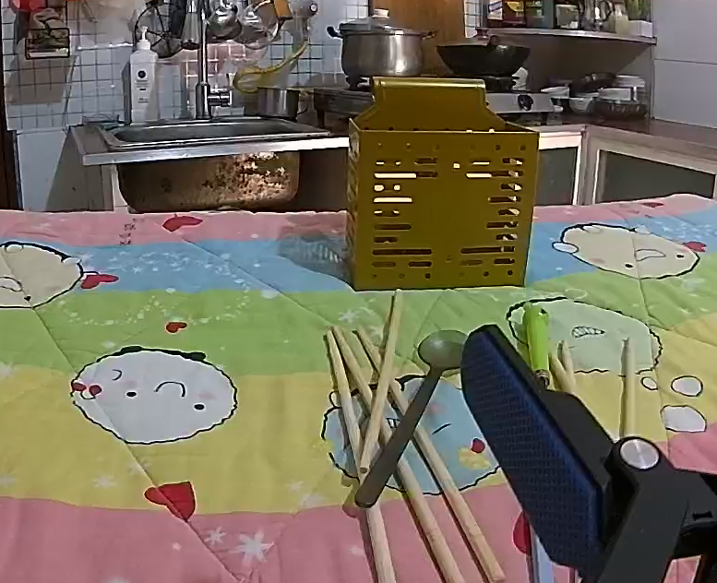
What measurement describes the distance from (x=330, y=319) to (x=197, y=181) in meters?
0.926

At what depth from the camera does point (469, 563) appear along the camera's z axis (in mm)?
210

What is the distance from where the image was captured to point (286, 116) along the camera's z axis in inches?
64.06

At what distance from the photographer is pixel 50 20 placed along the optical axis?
3.940ft

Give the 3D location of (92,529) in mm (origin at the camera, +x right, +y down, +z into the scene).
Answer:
(-102, 104, 205)

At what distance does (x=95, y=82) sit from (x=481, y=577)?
166.3cm

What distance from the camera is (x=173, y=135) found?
1.344m

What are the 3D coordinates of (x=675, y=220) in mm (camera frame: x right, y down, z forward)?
(394, -63, 619)

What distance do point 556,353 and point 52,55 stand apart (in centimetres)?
141.2

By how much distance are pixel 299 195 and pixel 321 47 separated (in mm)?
601

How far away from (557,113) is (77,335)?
195.3 centimetres

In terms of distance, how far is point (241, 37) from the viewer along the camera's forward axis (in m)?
1.571

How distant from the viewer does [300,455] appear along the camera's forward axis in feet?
0.890

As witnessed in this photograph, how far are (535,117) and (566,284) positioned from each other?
55.43 inches

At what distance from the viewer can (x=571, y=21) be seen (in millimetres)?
1961

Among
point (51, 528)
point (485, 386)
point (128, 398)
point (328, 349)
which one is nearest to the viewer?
point (485, 386)

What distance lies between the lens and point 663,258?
0.510 m

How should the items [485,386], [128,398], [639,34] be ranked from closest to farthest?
1. [485,386]
2. [128,398]
3. [639,34]

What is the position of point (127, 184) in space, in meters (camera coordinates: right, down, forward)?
(-0.530, -0.240, 1.223)

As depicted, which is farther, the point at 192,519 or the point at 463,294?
the point at 463,294

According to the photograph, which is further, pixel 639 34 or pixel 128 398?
pixel 639 34

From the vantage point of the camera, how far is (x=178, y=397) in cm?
30.7

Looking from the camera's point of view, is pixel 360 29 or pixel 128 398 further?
pixel 360 29
